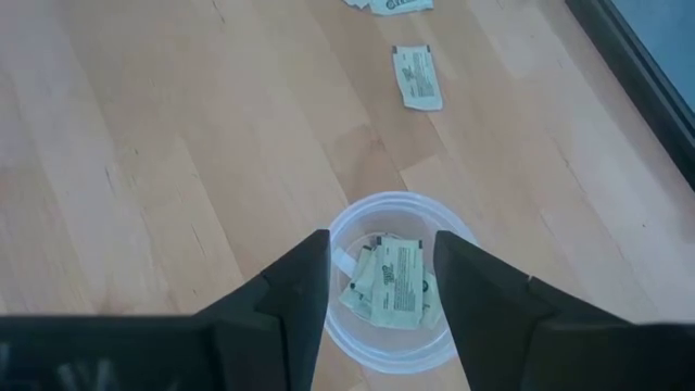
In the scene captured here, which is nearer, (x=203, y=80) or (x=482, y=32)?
(x=203, y=80)

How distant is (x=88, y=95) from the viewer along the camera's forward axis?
0.264 metres

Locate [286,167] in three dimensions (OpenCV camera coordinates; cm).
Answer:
(-4.6, -2.1, 27.1)

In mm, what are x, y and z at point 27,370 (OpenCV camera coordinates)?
(-32, 17, 35)

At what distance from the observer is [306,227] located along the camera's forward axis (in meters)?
0.262

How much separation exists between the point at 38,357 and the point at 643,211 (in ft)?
1.291

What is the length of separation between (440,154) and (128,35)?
26.8 centimetres

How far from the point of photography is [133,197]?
0.822ft

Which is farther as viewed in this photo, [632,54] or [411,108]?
[632,54]

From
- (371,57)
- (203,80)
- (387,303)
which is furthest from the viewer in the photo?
(371,57)

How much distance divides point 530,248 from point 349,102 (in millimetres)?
187

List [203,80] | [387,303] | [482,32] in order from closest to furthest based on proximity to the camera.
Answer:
1. [387,303]
2. [203,80]
3. [482,32]

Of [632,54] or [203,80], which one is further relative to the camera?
[632,54]

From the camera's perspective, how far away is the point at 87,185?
0.815 feet

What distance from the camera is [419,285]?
0.247m

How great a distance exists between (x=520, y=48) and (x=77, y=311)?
0.410 metres

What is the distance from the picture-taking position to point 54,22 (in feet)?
0.898

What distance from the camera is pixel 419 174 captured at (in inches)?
11.17

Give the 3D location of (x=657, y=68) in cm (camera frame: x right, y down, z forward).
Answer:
(28.5, -11.5, 32.0)

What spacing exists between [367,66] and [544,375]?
0.922 ft

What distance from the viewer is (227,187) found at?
0.261 metres

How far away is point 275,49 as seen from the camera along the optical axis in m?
0.293

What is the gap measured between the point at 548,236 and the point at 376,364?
184 millimetres
